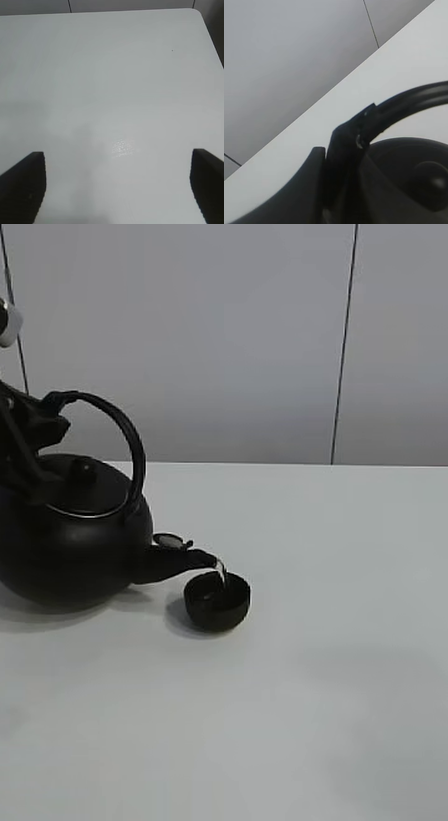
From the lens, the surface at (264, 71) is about 52.6 cm away.
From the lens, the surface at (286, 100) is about 58.5 cm away.
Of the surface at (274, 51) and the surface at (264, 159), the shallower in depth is the surface at (264, 159).
